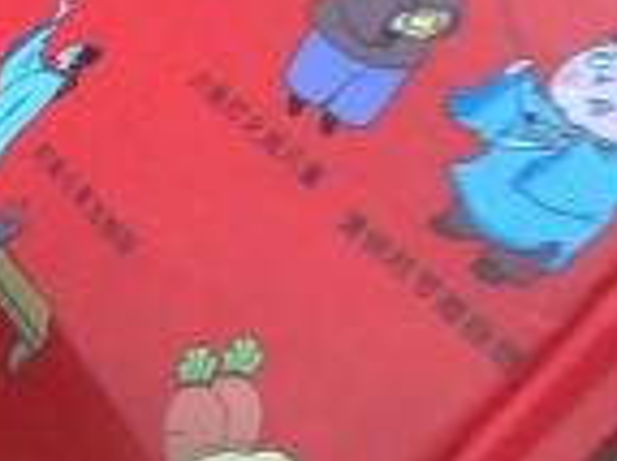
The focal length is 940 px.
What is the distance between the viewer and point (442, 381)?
7.9cm

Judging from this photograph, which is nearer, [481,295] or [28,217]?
[481,295]

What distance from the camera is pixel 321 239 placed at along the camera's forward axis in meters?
0.085

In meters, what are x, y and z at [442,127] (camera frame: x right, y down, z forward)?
(0.010, -0.008, 0.078)

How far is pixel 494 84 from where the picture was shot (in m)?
0.077

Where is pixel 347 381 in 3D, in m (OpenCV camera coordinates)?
(0.003, 0.013, 0.082)

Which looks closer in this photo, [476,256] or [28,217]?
[476,256]

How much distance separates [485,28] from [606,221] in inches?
0.73

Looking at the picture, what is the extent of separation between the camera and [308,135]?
0.083 meters

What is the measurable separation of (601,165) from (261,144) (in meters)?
0.031

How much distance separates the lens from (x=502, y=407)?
7.7cm

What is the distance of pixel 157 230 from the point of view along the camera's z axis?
0.094m

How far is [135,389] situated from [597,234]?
44 millimetres

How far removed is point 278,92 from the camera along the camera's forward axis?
0.091 meters

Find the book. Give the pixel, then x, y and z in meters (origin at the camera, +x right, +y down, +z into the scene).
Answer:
(299,105), at (-0.001, -0.011, 0.085)

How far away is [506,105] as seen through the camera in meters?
0.076
